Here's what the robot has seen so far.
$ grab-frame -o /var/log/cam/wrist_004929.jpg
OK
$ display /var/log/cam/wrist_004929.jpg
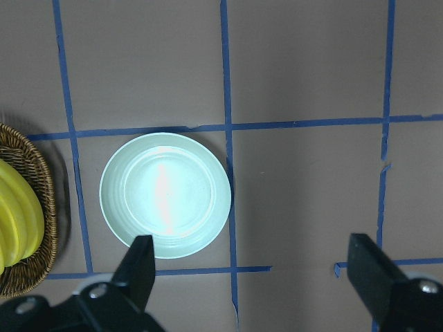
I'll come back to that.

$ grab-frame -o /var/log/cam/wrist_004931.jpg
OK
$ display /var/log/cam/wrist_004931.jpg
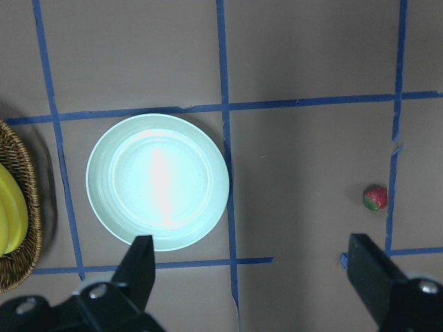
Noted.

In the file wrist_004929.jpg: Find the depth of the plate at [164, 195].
50.7cm
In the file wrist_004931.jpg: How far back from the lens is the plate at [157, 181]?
46.7cm
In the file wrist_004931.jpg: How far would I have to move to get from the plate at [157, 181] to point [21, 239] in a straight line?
20.8cm
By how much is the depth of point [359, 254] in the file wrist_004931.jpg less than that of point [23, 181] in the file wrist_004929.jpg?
34.4cm
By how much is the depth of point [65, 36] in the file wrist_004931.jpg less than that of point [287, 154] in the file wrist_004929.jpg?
7.3cm
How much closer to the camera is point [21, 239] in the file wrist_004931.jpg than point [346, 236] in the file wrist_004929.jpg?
7.3cm
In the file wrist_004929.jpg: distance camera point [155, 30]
46.7cm
